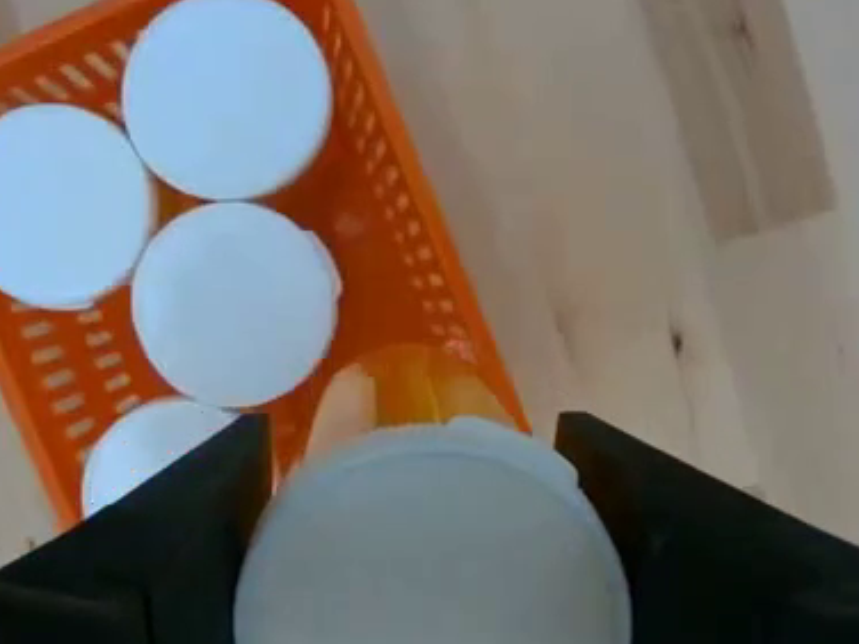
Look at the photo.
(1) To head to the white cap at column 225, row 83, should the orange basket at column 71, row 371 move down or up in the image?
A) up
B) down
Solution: A)
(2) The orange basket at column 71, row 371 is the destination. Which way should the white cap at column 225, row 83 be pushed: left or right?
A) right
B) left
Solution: B)
